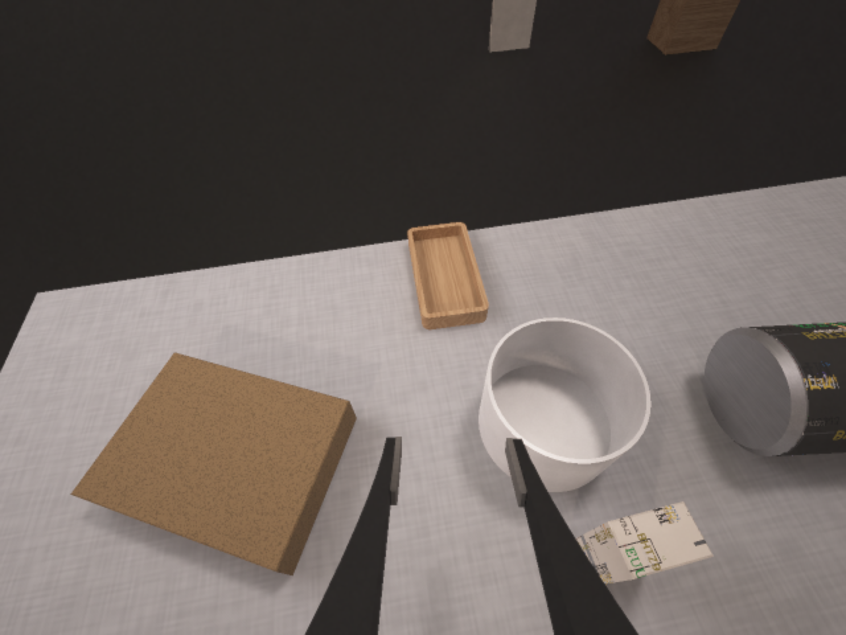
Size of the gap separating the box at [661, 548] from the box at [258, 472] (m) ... 0.142
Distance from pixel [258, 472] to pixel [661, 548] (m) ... 0.201
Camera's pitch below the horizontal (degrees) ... 55
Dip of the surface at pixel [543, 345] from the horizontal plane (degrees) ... 90
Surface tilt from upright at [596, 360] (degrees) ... 0
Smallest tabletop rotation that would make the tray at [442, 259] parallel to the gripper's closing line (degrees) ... 81
